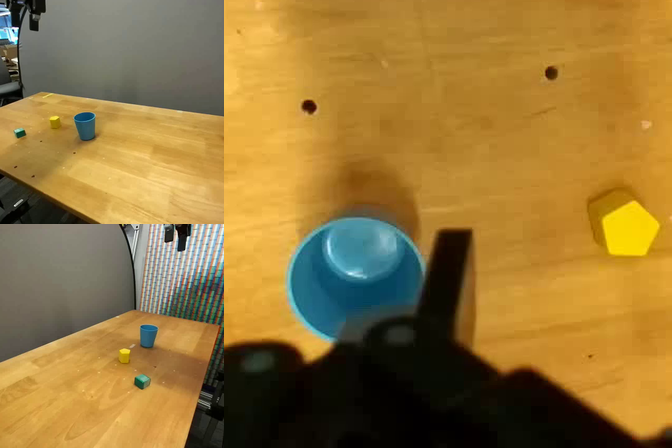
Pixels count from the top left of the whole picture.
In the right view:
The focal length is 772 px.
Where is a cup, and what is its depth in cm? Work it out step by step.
Location: (338, 284)
Endpoints: (289, 301), (415, 246)
Apparent span = √((415 − 289)² + (301 − 246)²) = 137 px
Physical span ≈ 9.0 cm
Depth = focal length × physical span / apparent span = 772 × 9.0 / 137 = 50.7 cm
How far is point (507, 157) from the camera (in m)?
0.518
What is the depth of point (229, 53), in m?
0.480
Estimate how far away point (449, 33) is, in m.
0.499
